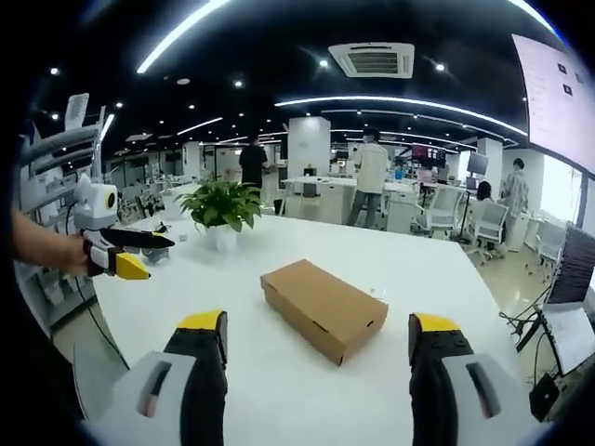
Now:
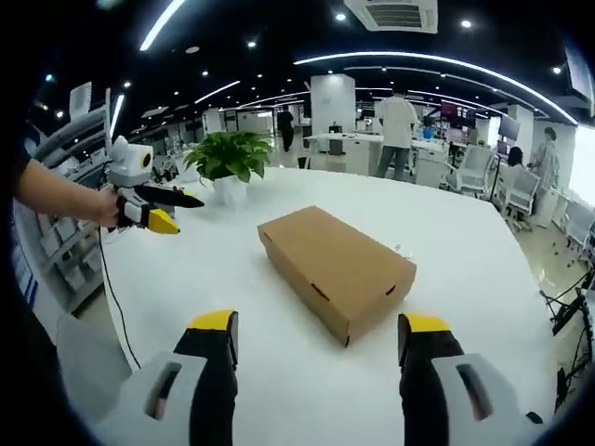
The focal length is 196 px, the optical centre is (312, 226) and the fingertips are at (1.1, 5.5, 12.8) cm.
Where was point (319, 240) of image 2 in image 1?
[313, 289]
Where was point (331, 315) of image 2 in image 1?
[327, 344]
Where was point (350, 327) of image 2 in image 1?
[344, 349]
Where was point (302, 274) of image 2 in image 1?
[305, 315]
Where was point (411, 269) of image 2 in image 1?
[384, 308]
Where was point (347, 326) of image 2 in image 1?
[342, 348]
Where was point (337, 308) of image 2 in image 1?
[334, 336]
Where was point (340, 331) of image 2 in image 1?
[334, 354]
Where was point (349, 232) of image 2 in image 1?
[336, 282]
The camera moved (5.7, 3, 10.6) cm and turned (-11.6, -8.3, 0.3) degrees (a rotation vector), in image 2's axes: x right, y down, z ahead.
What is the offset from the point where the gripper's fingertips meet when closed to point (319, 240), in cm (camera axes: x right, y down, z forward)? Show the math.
Same point in image 1: (313, 289)
Lens distortion: small
Without the rotation = (313, 289) rotated by (11.6, 8.3, -0.3) degrees = (341, 248)
Parallax in x = 341 - 319 = 22 px
Pixels from centre = 341 - 312 = 29 px
Depth = (focal length × move right - pixels from centre × move ahead) / parallax = (196 × 5.7 - 29 × 10.6) / 22 = (1117.2 - 307.4) / 22 = 809.8 / 22 = 36.8 cm
Right of the camera ≈ 1.4 cm
Down from the camera ≈ 2.5 cm
From the fingertips = (right, down, depth) - fingertips = (1.4, 2.5, 36.8) - (1.1, 5.5, 12.8) = (0.3, -3.0, 24.0) cm
Between the fingers? no
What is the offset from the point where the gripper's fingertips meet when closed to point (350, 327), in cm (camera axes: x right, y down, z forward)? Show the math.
Same point in image 1: (344, 349)
Lens distortion: too large to triangulate
Depth ≈ 22.8 cm
Right of the camera ≈ 4.9 cm
Down from the camera ≈ 13.1 cm
From the fingertips = (right, down, depth) - fingertips = (4.9, 13.1, 22.8) - (1.1, 5.5, 12.8) = (3.8, 7.6, 10.0) cm
Between the fingers? no
